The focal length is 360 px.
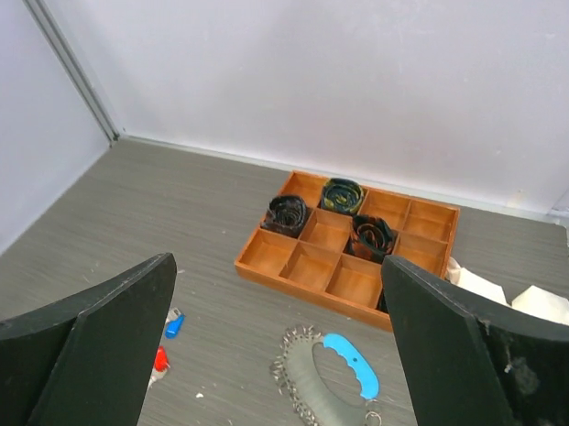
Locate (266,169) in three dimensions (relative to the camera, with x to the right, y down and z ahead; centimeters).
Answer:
(-4.4, -10.4, 87.3)

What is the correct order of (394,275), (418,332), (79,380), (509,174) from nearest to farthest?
(79,380)
(418,332)
(394,275)
(509,174)

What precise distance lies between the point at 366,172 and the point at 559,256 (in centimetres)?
39.1

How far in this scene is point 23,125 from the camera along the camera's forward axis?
0.84 meters

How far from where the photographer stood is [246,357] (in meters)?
0.58

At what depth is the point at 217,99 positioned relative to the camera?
82.2cm

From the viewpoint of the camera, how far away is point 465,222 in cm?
70.5

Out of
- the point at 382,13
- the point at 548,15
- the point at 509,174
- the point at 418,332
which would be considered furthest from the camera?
the point at 509,174

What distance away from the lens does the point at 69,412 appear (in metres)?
0.08

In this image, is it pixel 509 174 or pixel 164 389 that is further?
pixel 509 174

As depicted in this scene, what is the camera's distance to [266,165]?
34.77 inches

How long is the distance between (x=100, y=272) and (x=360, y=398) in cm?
55.4

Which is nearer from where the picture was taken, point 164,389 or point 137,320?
point 137,320

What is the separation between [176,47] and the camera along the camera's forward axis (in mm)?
761

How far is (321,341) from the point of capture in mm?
588

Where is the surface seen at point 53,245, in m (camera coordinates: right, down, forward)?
(-0.518, 0.074, 0.797)

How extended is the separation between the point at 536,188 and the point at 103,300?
2.585ft

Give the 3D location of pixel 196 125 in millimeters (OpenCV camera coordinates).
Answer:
(-223, -221, 915)

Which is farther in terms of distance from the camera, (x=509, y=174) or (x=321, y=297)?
(x=509, y=174)

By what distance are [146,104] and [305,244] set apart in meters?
0.59

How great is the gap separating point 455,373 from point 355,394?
504 millimetres

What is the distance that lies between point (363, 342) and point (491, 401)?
0.54 meters

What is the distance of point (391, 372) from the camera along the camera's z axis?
544 mm
